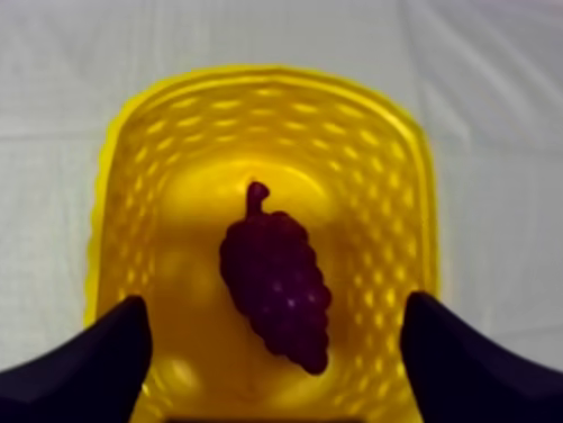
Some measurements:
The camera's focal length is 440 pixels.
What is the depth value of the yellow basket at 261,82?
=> 0.238 m.
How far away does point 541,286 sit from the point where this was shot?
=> 0.341 m.
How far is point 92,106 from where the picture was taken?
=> 0.324 m.
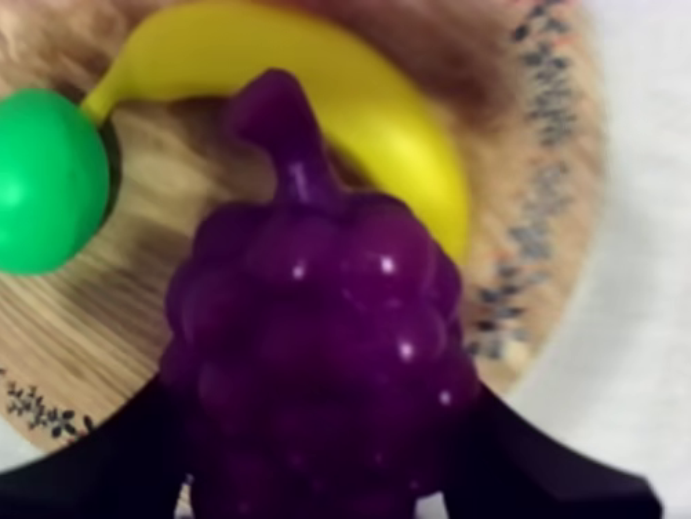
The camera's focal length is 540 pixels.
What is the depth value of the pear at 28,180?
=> 0.143 m.
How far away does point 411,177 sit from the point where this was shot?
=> 0.159 m.
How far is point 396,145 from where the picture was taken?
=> 0.156 m.
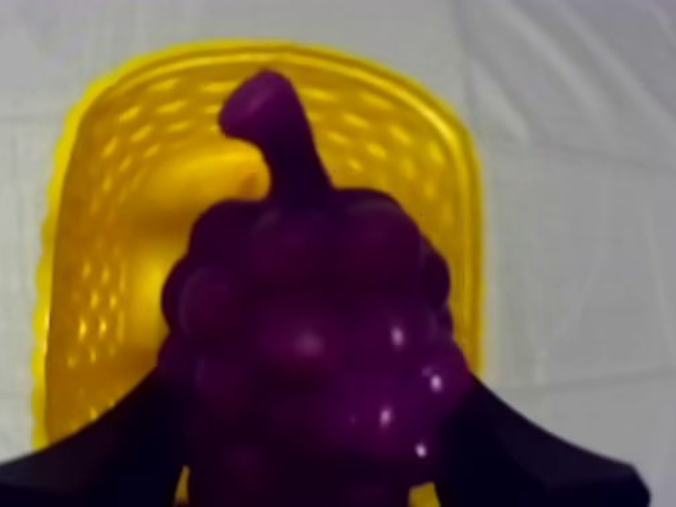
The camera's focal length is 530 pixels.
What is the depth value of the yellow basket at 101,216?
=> 0.219 m.
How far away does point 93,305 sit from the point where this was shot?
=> 0.209 m.
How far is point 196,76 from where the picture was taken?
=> 0.213 m.
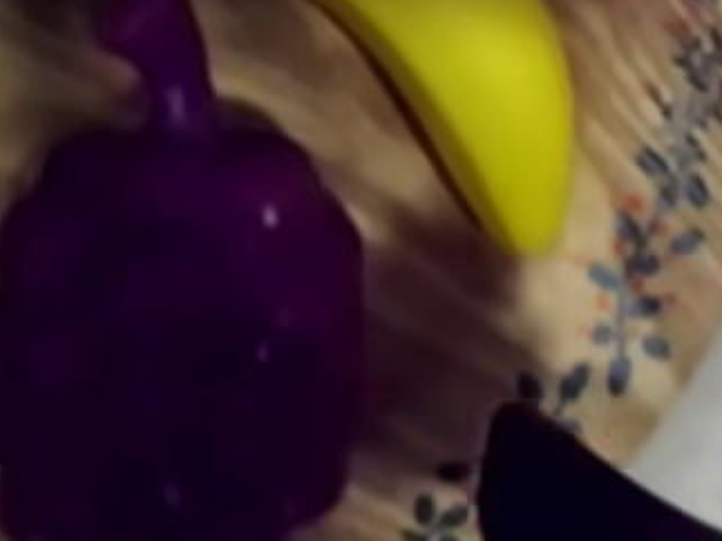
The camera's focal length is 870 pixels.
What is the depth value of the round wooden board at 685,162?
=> 0.163 m.
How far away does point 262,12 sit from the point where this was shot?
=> 0.152 m.
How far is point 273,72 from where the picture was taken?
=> 0.156 m.
